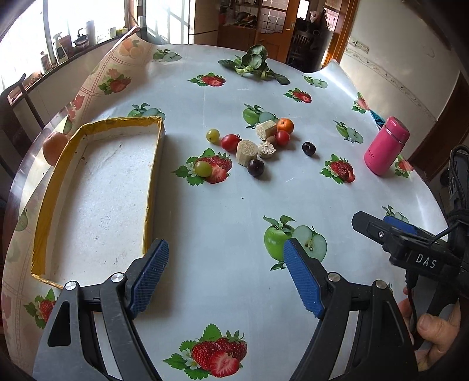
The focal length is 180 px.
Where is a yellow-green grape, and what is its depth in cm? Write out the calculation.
Position in the image: (202, 168)
Opposite edges: (195, 165), (211, 173)
Size in the image = √((211 − 195)² + (173 − 165)²) = 18 px
Actual size ≈ 2.8 cm
Distance = focal length × actual size / size in the image = 180 × 2.8 / 18 = 28.0 cm
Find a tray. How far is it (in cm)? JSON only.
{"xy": [95, 219], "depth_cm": 21.6}
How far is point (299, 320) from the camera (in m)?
0.163
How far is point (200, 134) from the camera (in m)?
0.327
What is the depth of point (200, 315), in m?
0.167
